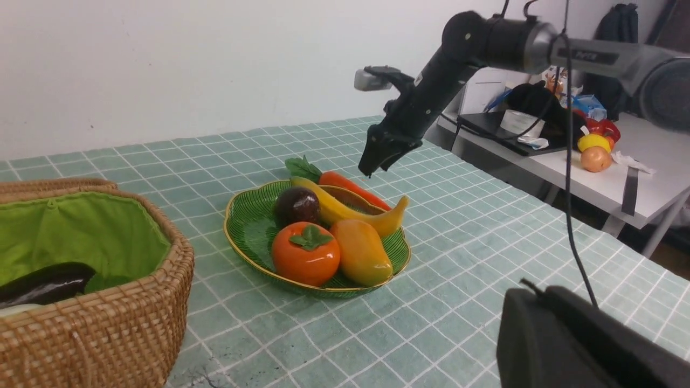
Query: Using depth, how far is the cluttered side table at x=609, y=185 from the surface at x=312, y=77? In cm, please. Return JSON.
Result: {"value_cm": 77.8}
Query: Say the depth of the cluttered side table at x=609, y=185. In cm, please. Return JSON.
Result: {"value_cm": 121.0}
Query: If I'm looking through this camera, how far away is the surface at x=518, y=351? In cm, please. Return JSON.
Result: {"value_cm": 10.1}
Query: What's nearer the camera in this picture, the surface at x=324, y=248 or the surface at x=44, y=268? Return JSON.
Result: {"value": "surface at x=44, y=268"}
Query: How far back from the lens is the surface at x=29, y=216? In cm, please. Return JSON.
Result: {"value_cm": 43.6}
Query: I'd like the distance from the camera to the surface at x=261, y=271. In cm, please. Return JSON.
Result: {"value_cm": 55.3}
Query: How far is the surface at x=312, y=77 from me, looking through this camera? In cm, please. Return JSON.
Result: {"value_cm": 101.8}
